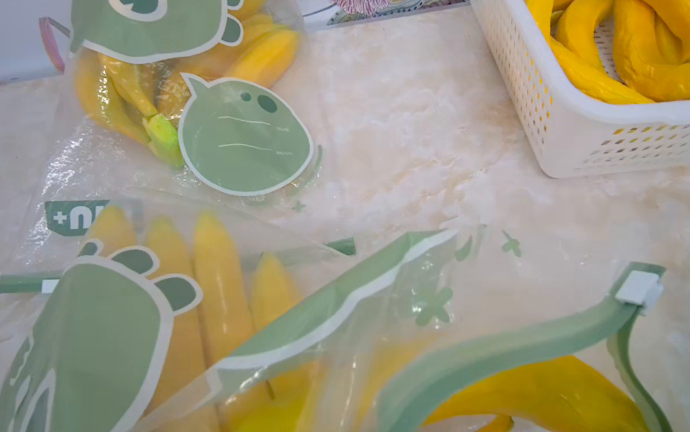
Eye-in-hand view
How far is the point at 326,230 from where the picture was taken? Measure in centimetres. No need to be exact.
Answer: Approximately 32 cm.
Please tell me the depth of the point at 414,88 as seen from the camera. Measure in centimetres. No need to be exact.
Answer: Approximately 41 cm.
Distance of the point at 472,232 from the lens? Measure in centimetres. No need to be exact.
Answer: Approximately 31 cm.
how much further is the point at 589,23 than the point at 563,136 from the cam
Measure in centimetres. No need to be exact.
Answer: Approximately 10 cm.
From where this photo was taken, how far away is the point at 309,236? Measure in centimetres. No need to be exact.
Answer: Approximately 32 cm.
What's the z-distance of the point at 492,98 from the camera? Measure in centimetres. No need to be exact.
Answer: Approximately 40 cm.
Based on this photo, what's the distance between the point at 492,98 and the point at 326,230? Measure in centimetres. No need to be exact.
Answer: Approximately 22 cm.
